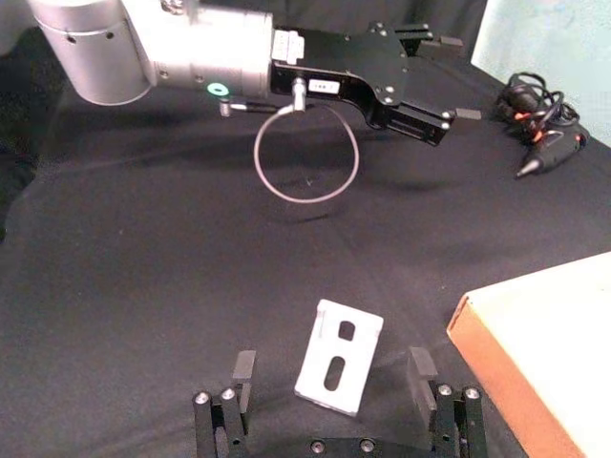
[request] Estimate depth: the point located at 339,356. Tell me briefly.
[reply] About 22.2 centimetres from the camera.
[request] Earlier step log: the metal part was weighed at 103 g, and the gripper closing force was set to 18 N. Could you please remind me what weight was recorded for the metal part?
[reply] The metal part was recorded as weighing 103 g.
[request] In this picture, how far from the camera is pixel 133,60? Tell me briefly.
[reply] Pixel 133,60 sits about 24.8 centimetres away.
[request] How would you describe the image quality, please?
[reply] Slightly soft and grainy, but clear enough
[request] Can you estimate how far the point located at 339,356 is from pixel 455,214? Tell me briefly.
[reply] It's about 17.7 centimetres.
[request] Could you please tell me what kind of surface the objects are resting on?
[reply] A black cloth-covered surface
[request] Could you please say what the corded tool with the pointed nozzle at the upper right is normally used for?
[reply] Applying hot melted glue
